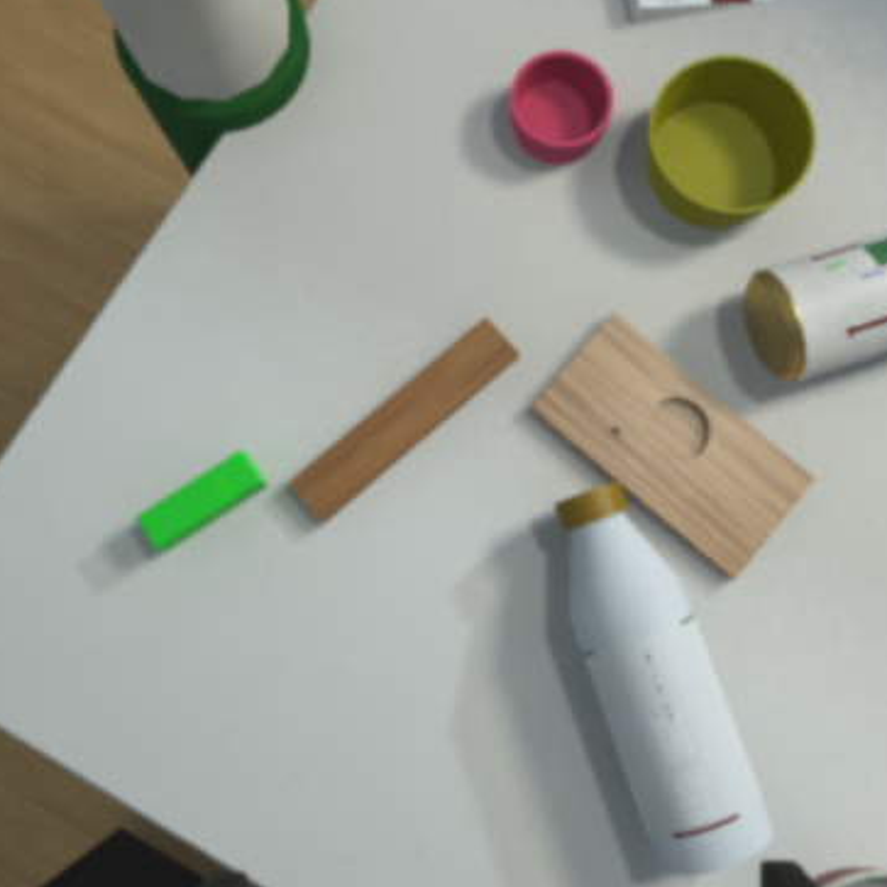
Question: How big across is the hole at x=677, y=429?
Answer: 0.030 metres.

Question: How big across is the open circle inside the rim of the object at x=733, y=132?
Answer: 0.074 metres.

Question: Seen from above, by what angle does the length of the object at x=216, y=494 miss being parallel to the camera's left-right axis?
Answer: 34 deg.

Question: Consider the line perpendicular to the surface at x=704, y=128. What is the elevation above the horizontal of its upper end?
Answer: 90 deg.

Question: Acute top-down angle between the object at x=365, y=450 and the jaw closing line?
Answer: 40 deg.

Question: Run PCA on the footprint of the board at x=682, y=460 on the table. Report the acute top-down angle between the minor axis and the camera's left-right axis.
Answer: 47 deg.

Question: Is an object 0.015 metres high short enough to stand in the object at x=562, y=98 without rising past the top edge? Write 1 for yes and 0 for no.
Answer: 1

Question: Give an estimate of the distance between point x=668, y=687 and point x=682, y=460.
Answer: 0.110 metres.

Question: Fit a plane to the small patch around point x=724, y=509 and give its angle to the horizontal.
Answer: 0 deg.

